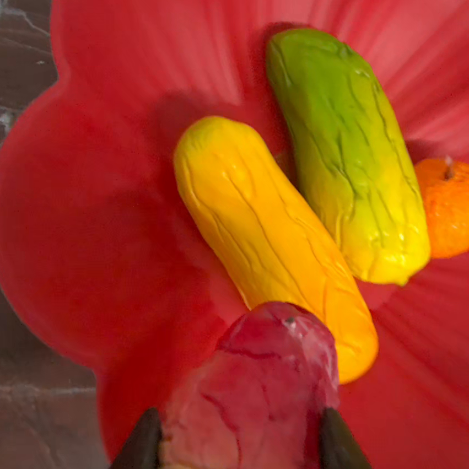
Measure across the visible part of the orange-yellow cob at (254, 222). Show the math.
True size: about 11.8 cm
Edges: (188, 128), (362, 374)
Apparent size = sqrt((362 - 188)^2 + (374 - 128)^2) = 301 px
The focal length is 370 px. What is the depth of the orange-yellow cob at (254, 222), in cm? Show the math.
Depth = focal length * true size / apparent size = 370 * 11.8 / 301 = 14.5 cm
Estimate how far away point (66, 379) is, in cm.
15.3
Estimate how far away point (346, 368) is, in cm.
15.3
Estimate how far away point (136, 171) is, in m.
0.156
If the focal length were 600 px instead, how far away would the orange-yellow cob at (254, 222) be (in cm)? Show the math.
Depth = focal length * true size / apparent size = 600 * 11.8 / 301 = 23.5 cm
